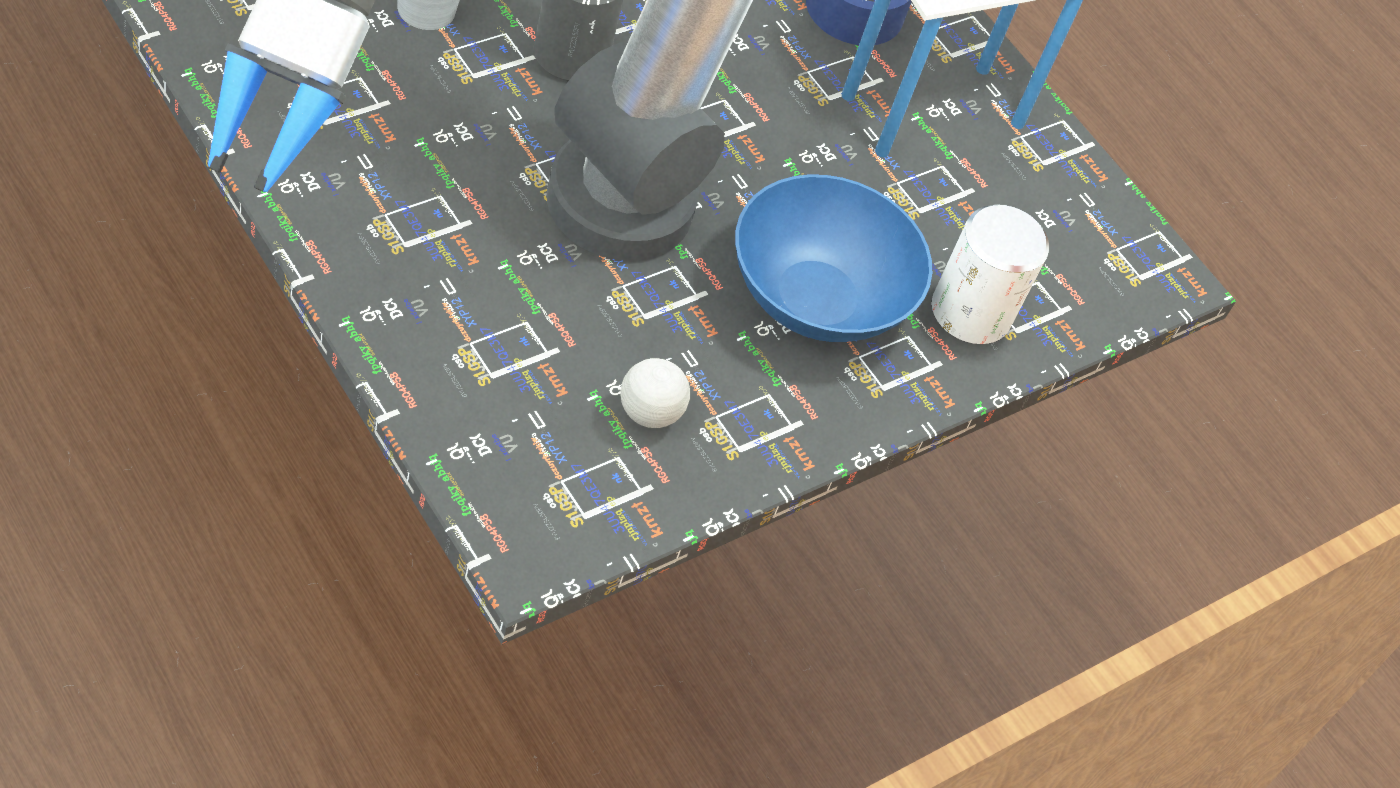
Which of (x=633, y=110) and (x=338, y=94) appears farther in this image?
(x=633, y=110)

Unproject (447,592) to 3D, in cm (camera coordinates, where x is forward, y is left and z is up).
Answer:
(236.2, 27.7, -21.8)

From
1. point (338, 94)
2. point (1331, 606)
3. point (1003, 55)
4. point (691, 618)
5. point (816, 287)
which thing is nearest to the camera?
point (338, 94)

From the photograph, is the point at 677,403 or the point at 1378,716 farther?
the point at 1378,716

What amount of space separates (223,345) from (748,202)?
0.88 m

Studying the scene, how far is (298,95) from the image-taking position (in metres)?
1.48

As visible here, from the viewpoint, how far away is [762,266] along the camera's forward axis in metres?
1.88

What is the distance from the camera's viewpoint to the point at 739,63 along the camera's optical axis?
6.678 ft

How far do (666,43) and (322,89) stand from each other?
33.9 cm

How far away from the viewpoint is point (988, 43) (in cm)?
206.5

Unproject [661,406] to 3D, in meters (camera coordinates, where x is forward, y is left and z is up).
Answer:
(1.729, 0.031, -0.010)

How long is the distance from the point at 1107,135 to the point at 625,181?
4.514 ft

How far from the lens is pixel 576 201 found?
1.85m

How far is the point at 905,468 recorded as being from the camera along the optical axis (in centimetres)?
258.5

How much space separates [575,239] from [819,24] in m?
0.39

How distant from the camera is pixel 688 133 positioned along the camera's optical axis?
5.792ft

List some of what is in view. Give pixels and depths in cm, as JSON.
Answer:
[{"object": "ball", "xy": [655, 393], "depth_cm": 172.6}, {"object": "can", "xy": [989, 274], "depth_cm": 181.2}]

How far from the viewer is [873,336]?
1824mm
